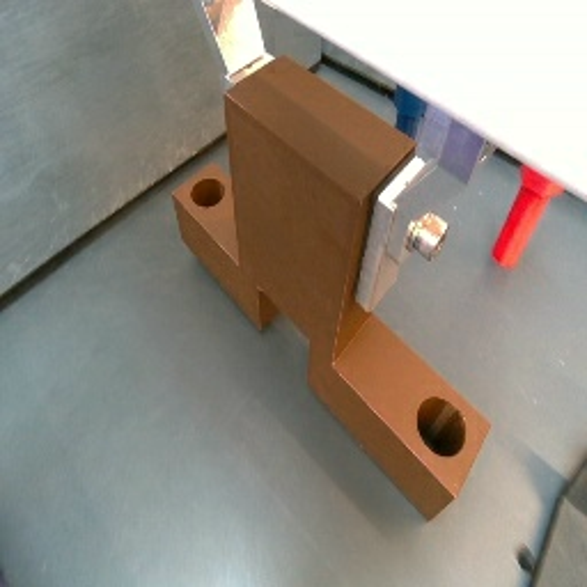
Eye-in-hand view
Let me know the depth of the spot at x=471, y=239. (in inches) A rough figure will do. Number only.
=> 9
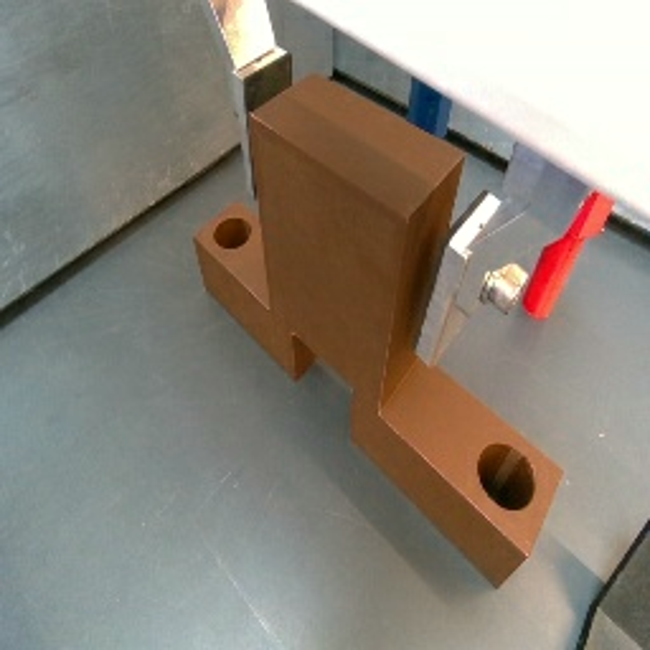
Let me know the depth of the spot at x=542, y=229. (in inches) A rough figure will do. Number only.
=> 4
